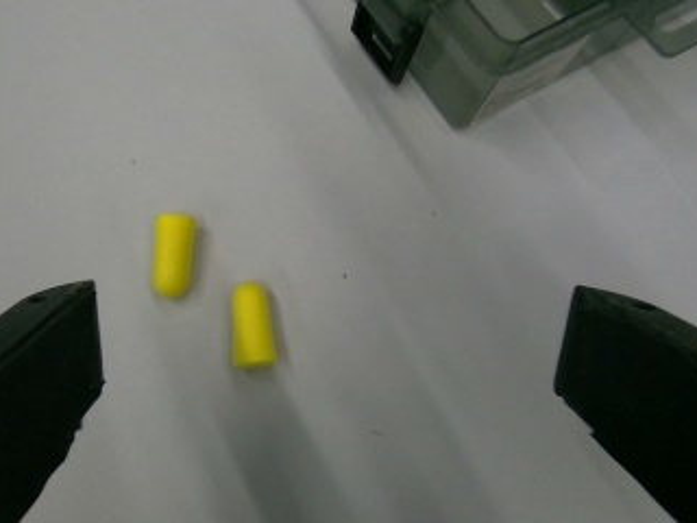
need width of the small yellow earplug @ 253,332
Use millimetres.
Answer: I'd estimate 11 millimetres.
